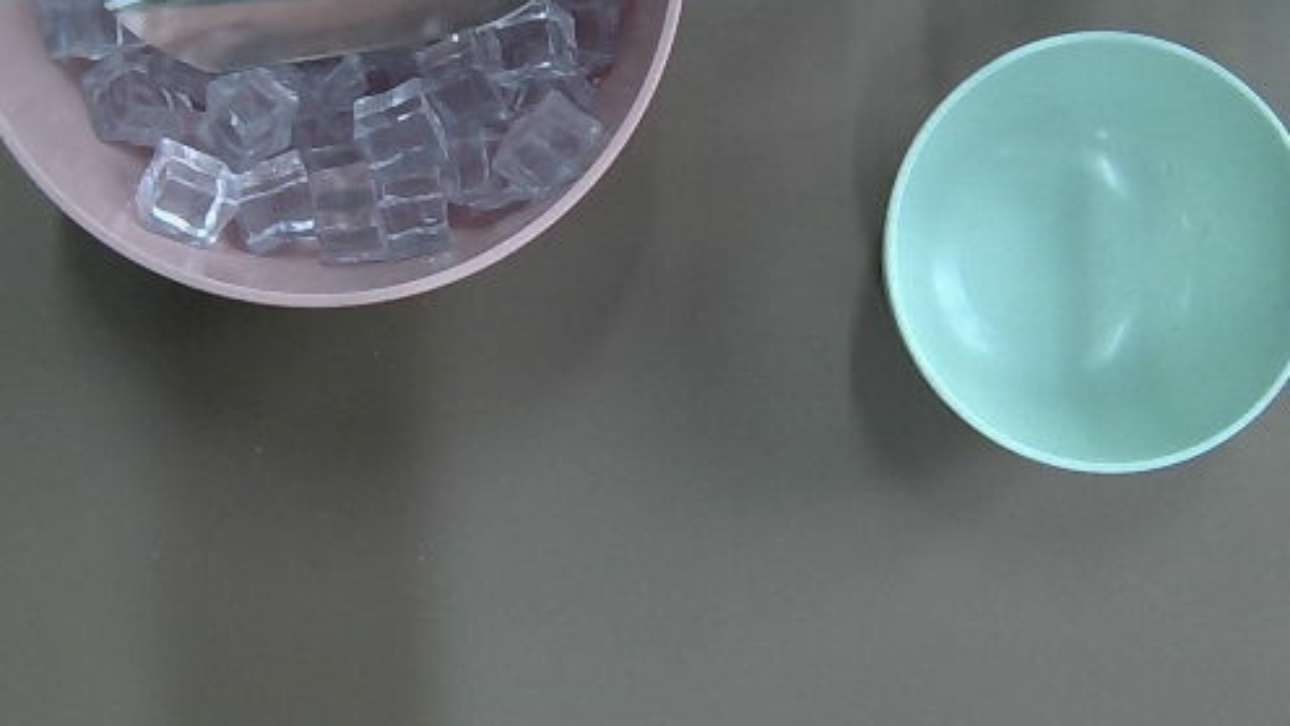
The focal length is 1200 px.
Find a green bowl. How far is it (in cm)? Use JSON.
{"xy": [1106, 225], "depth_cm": 40.7}
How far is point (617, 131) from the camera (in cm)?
32.4
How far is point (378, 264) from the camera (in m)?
0.359
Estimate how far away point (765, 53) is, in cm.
42.0
